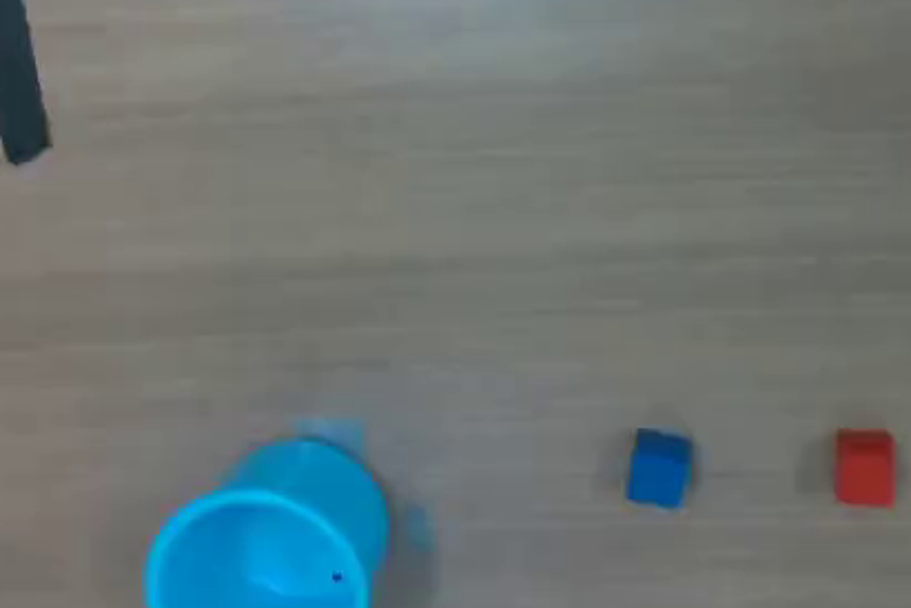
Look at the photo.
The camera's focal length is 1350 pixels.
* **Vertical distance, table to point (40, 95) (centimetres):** 0.0
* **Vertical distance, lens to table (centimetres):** 58.9
